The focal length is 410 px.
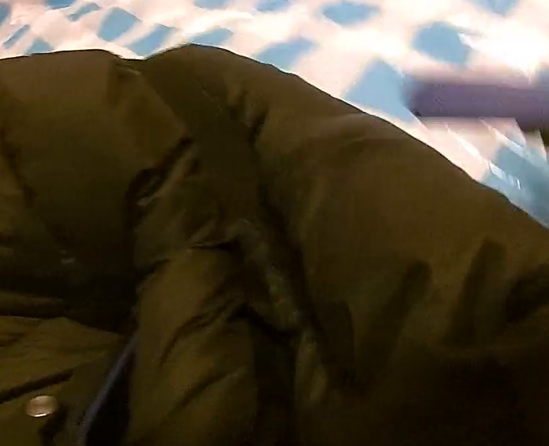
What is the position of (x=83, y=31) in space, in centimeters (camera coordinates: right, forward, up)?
(-29.4, 52.0, 29.3)

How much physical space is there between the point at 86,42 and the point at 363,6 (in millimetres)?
395

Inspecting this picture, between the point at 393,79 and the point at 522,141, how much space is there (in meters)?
0.11

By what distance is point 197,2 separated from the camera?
48.9cm

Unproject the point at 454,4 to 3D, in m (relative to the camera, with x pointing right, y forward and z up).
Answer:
(0.180, 0.334, 0.220)

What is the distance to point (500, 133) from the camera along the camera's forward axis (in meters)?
0.24

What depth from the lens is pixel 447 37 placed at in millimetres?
307

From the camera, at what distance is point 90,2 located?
0.56 meters

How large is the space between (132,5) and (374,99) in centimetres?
46.0

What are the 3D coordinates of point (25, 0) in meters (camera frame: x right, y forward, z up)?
(-0.483, 0.583, 0.427)

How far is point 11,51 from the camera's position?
54.1 centimetres

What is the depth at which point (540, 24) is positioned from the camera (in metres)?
0.30

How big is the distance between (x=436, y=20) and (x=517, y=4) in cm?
11.1

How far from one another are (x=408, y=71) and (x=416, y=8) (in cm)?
11.1

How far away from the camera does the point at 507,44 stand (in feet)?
0.95

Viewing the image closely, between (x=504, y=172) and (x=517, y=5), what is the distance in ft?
0.78

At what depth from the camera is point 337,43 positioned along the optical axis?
33.2 cm

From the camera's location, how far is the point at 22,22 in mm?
568
